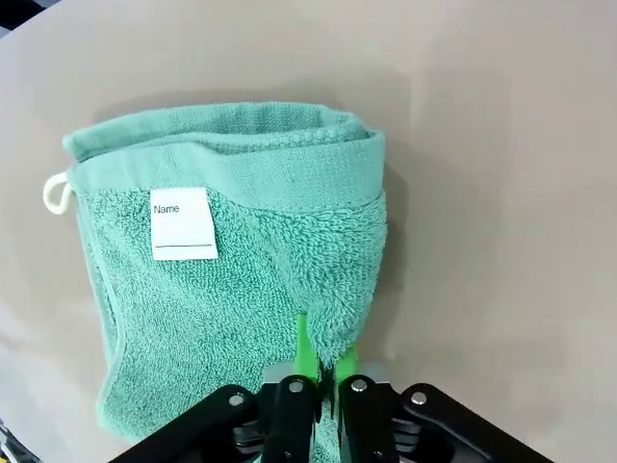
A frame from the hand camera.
Q1. Next: the surface at (584, 206) or the surface at (571, 389), which is closer to the camera? Answer in JSON.
A1. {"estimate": "surface at (584, 206)"}

Q2. Looking at this photo, is the surface at (152, 330) farther from the camera than the surface at (545, 71)? Answer in JSON.
A2. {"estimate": true}

Q3. How far off is the surface at (574, 384) from whoever took this picture? Answer in cm. Answer in JSON.
A3. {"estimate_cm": 14}

